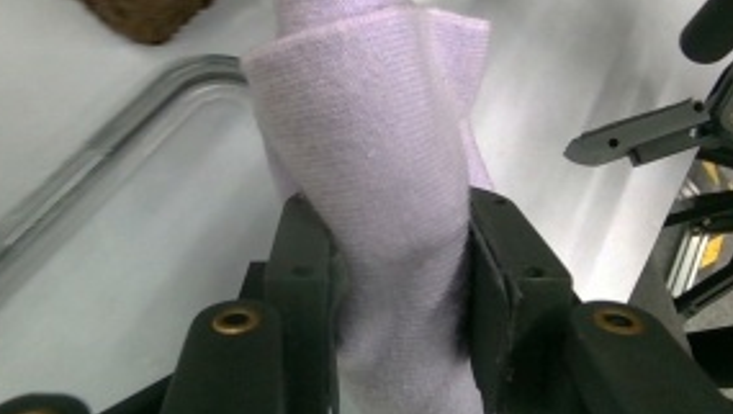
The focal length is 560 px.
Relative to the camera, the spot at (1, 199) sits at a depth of 15.0 cm.
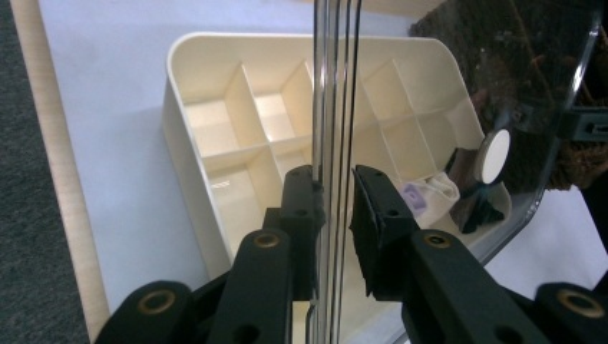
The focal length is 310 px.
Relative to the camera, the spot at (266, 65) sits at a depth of 24.2 cm.
